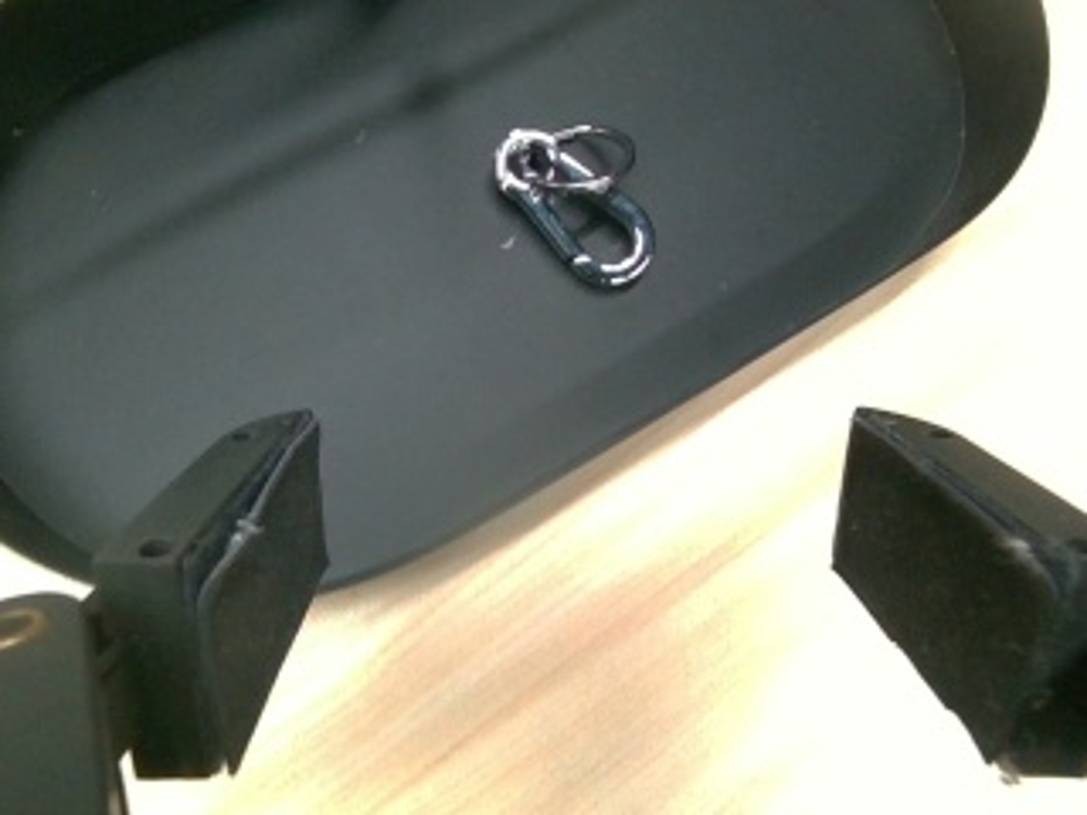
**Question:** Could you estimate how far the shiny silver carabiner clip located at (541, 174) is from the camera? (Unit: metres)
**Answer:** Looks like 0.197 m.

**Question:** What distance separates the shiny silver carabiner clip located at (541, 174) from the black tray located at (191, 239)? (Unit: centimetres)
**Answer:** About 9.1 cm.

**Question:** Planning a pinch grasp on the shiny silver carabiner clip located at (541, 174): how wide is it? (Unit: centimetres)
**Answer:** 4.7 cm

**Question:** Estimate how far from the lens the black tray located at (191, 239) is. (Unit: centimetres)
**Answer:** It's 18.2 cm away.

